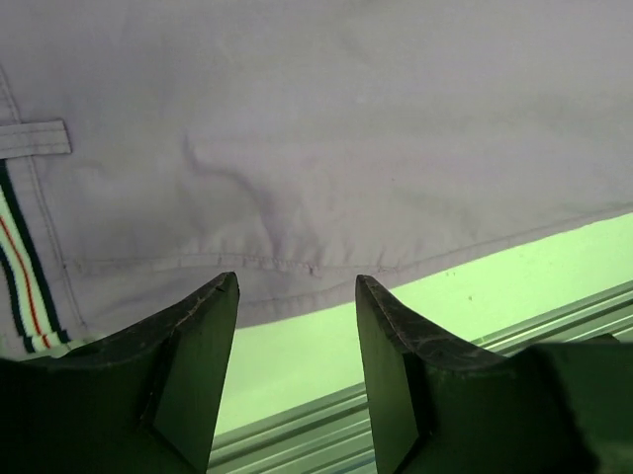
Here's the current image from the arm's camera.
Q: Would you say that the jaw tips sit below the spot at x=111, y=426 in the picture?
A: No.
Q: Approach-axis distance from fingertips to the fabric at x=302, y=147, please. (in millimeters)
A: That'd be 73 millimeters.
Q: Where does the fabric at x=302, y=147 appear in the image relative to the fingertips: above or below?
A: The fabric at x=302, y=147 appears above the fingertips in the image.
